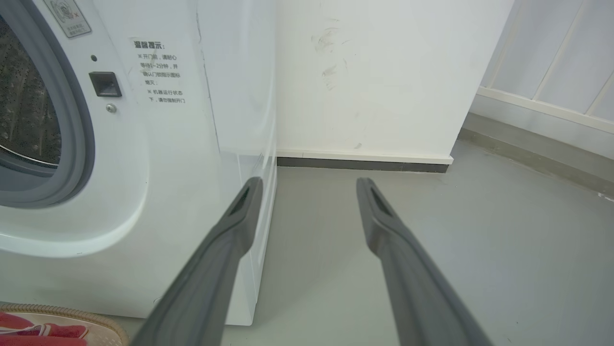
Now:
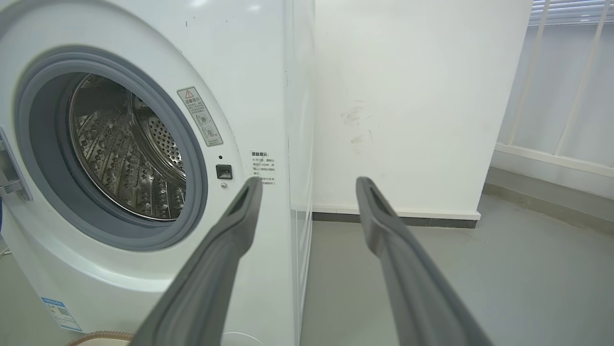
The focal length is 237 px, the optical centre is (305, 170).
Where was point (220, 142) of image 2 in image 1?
[87, 30]
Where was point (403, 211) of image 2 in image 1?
[374, 155]
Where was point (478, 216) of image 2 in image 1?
[450, 160]
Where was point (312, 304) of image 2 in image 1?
[274, 255]
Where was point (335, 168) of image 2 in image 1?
[303, 106]
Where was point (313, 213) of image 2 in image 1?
[278, 158]
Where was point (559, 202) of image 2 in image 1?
[528, 148]
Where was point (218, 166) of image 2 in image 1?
[93, 75]
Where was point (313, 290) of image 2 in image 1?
[276, 240]
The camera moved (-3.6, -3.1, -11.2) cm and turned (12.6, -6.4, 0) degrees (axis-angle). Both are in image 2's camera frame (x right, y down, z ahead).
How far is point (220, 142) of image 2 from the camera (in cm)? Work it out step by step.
In image 1: (87, 30)
Lens distortion: too large to triangulate
Estimated depth ≈ 33.7 cm
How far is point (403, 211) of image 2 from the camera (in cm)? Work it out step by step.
In image 1: (374, 155)
Lens distortion: small
Corrected for the turn = (374, 155) rotated by (-12.6, 6.4, 0) degrees = (405, 208)
Parallax in y = 208 − 211 = -3 px, too small to triangulate
Estimated depth ≈ 99.8 cm
